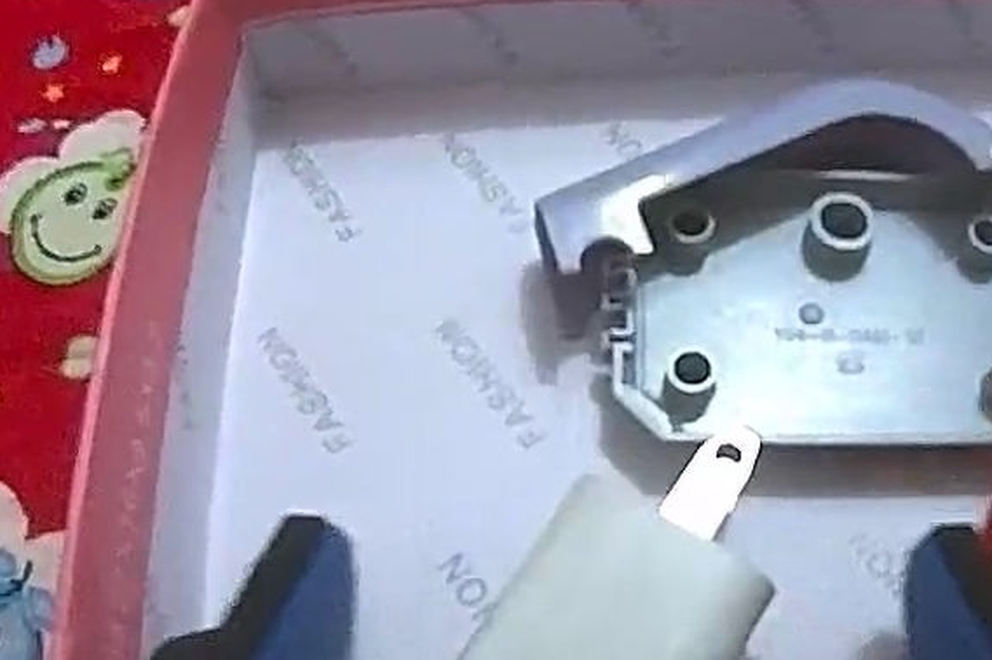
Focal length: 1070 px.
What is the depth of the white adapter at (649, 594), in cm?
11.4
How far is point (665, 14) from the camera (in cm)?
16.6
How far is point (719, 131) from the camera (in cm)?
15.0
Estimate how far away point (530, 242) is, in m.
0.159
